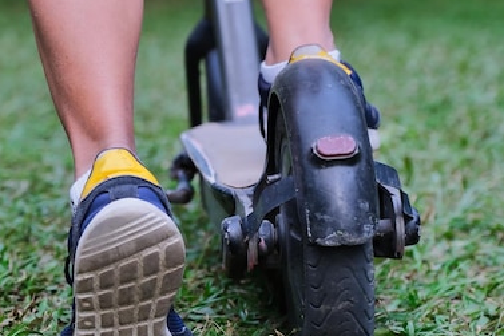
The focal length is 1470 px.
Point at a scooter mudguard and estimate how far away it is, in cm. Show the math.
Position in the image: (325, 151)
Opposite edges: (304, 58), (348, 244)
Size in the image = sqrt((348 - 304)^2 + (244 - 58)^2) = 191 px
True size ≈ 16.2 cm
Depth = focal length * true size / size in the image = 1470 * 16.2 / 191 = 124.7 cm
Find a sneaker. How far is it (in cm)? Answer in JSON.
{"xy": [123, 267], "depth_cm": 120.7}
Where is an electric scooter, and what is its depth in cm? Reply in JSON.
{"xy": [285, 158], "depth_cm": 133.1}
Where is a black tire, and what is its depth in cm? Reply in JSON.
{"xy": [322, 284], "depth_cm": 123.3}
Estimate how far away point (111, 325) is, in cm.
124.7
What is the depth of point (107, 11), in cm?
130.5
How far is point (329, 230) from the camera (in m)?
1.219
